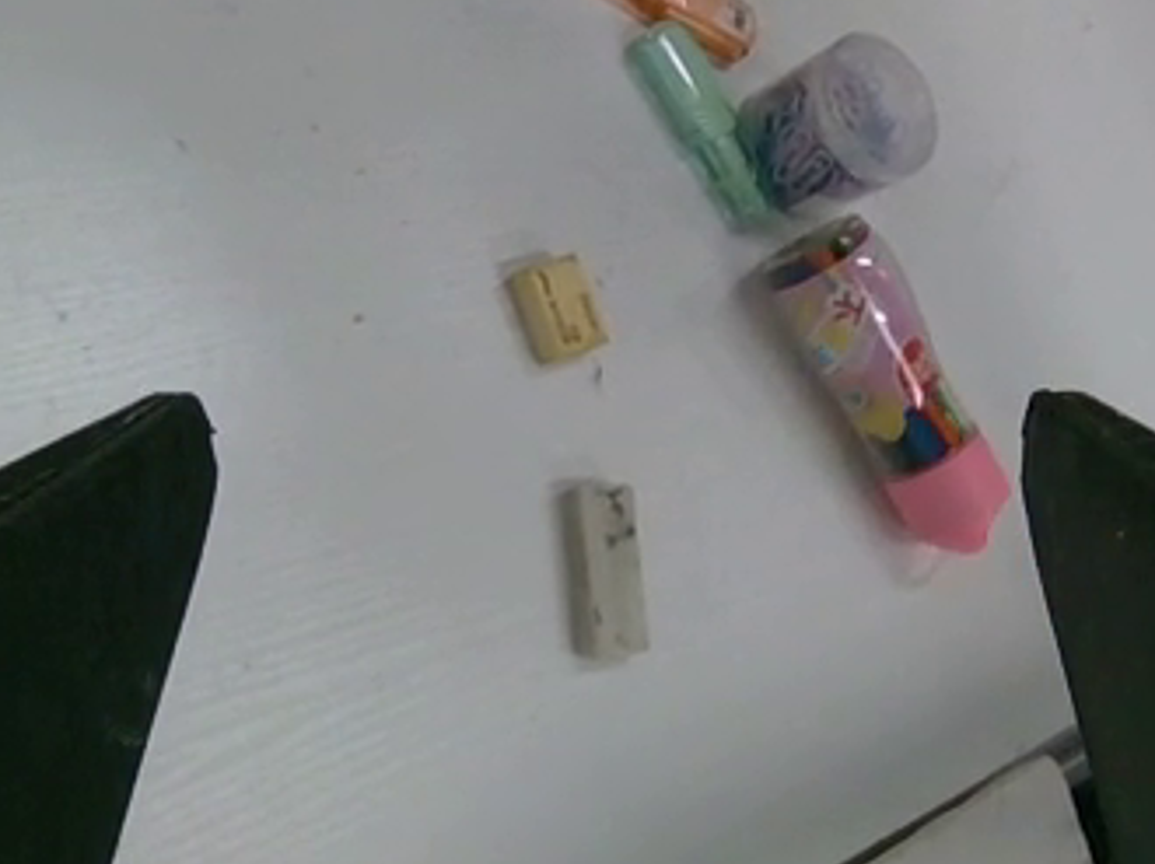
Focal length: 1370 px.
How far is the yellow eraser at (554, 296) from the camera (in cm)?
44.7
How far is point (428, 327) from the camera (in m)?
0.437
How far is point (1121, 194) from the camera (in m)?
0.700
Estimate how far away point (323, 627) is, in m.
0.387
